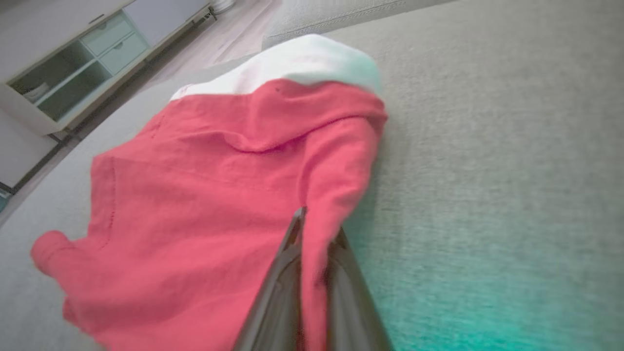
Prompt: Can you measure pixel 404,216 to pixel 65,257 (cm)?
Response: 15.0

Prompt: Give the depth of pixel 378,161 relative to the camera. Measure in cm.
Response: 11.9

Prompt: Can you tell how far pixel 404,216 is from the camera (cm)?
Response: 9.8

Prompt: Distance between pixel 364,30 and pixel 261,99 please
Measure in cm.
Response: 18.9

Prompt: Please compute the straight-line distance between pixel 378,161 and pixel 429,306. Measure in cm.
Response: 6.7

